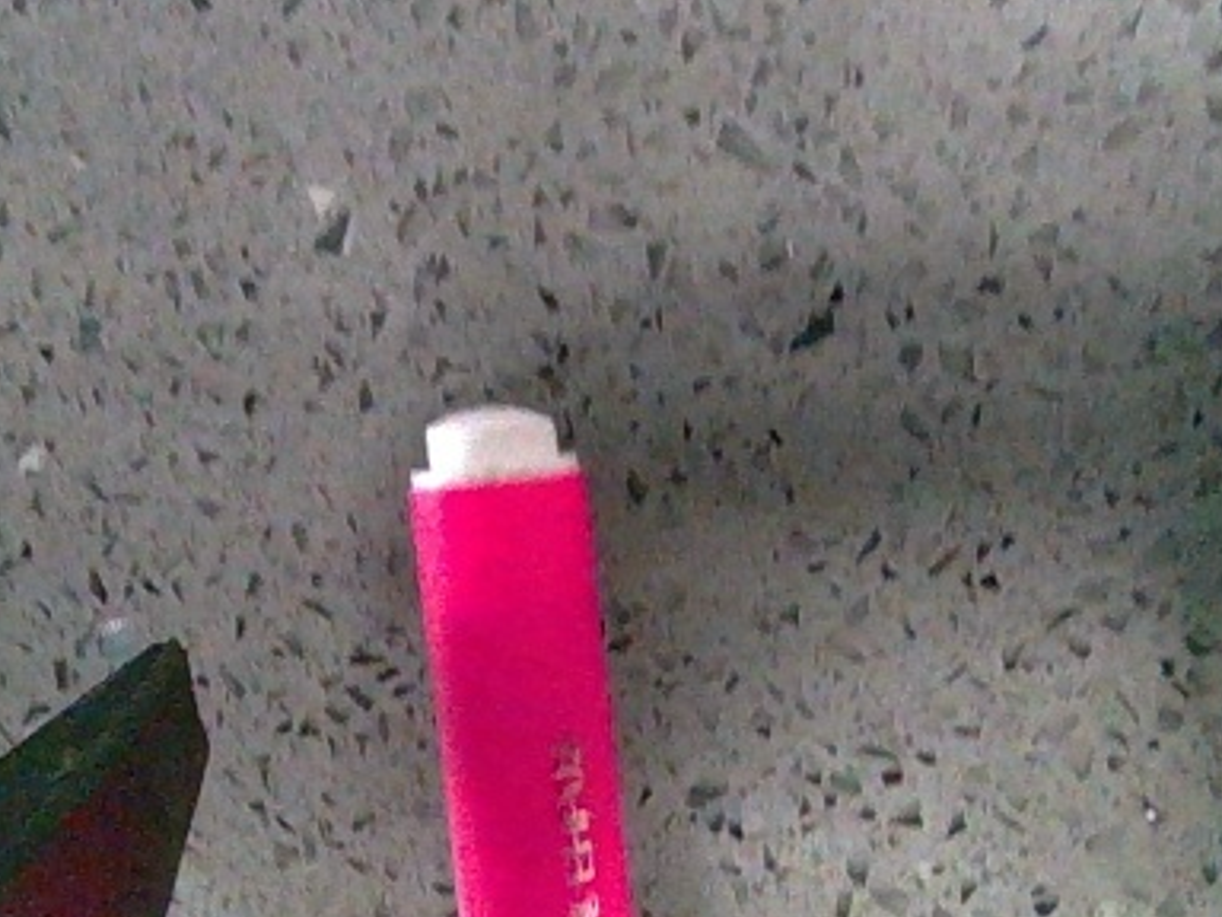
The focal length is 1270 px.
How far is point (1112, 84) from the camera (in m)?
0.12
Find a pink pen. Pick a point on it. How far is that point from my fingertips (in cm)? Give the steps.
Where the fingertips would meet: at (698, 689), depth ~ 10.0 cm
Pink pen: at (504, 514), depth ~ 10.8 cm
Forward = object depth - fingertip depth = 10.8 - 10.0 = 0.8 cm
Right of the fingertips ~ -1.6 cm
Down from the fingertips ~ -1.3 cm
Total distance = sqrt(forward**2 + right**2 + down**2) = sqrt(0.8**2 + (-1.6)**2 + (-1.3)**2) = 2.2 cm
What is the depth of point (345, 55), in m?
0.12
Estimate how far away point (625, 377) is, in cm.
12.1
